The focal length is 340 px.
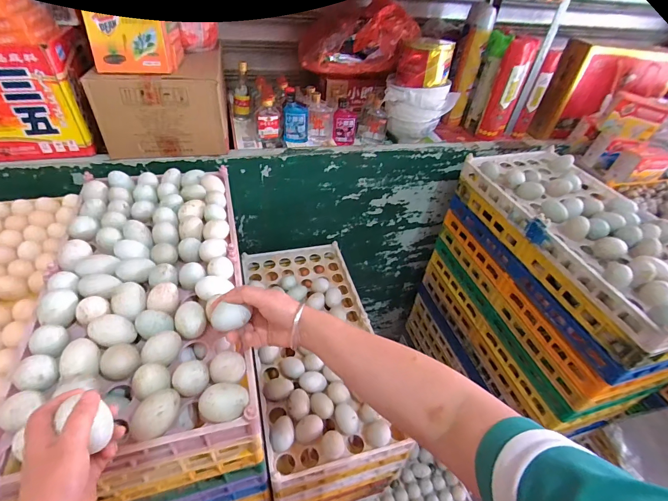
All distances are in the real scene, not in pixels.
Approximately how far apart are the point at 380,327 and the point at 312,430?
81.6cm

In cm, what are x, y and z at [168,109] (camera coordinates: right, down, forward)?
(-35.5, -30.2, 73.7)

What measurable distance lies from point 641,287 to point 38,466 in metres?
0.87

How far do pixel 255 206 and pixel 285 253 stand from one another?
0.17m

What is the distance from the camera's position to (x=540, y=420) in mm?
793

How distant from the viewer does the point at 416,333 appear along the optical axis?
4.277 feet

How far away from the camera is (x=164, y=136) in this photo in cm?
77.4

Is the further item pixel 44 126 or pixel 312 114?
pixel 312 114

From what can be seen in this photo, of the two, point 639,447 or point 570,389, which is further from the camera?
point 639,447

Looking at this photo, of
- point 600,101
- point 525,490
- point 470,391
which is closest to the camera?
point 525,490

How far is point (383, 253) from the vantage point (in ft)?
3.83

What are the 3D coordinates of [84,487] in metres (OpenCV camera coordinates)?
(-0.225, 0.213, 0.309)

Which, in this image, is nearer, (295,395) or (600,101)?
(295,395)

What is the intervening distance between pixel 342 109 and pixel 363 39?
208 millimetres

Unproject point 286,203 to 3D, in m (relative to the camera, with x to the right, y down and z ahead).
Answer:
(-0.132, -0.132, 0.965)

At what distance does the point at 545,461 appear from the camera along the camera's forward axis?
25.2 centimetres

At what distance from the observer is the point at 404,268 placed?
124.8cm

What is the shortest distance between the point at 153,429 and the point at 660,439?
40.38 inches

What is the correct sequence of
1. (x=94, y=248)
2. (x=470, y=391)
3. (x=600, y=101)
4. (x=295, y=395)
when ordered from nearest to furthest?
1. (x=470, y=391)
2. (x=94, y=248)
3. (x=295, y=395)
4. (x=600, y=101)

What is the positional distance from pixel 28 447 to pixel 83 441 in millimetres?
47

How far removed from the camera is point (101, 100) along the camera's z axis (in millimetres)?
702

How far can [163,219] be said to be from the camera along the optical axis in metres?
0.64

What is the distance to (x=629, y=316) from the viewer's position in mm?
576
